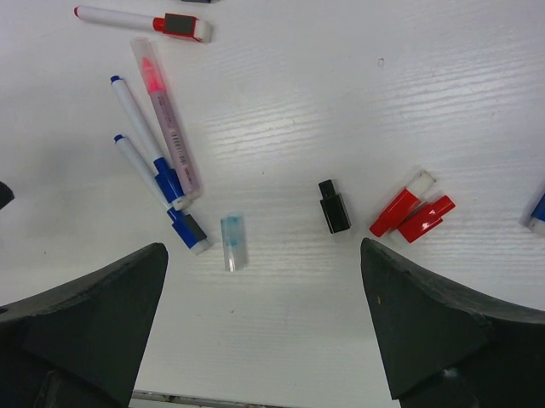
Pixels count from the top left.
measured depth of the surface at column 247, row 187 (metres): 0.236
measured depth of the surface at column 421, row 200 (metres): 0.199
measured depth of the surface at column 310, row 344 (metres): 0.242
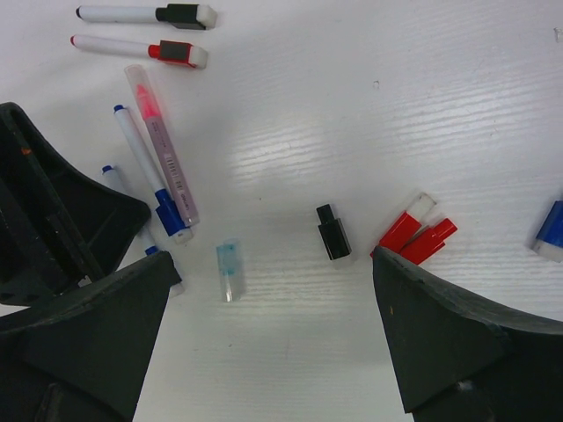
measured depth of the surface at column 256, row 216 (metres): 0.234
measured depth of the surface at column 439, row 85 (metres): 0.193
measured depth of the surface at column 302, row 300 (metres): 0.231
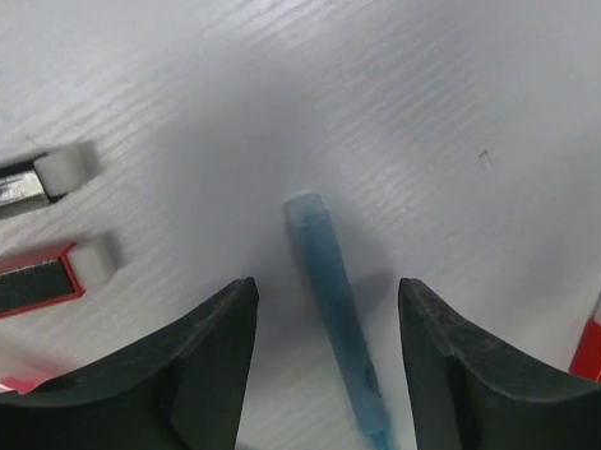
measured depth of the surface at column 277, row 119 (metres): 0.138
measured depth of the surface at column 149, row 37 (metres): 0.129
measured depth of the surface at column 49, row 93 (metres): 0.130
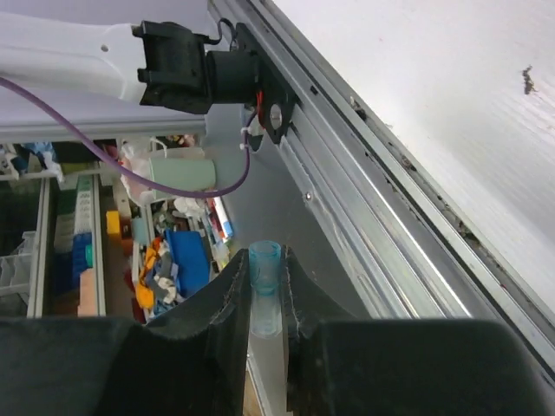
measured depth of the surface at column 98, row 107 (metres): 0.626
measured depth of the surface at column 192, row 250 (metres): 1.570
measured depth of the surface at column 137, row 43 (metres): 0.334
